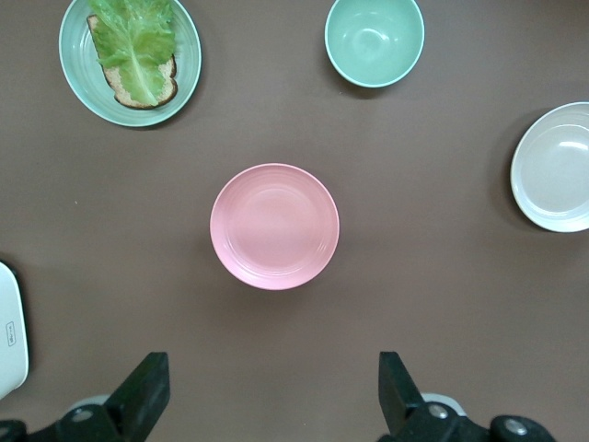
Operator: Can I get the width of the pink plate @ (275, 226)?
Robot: Around 19.8 cm.
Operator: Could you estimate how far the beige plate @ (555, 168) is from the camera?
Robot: Around 55.6 cm.
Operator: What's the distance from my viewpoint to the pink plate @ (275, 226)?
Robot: Around 57.1 cm.
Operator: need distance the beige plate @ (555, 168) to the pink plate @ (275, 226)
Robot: Around 45.0 cm.
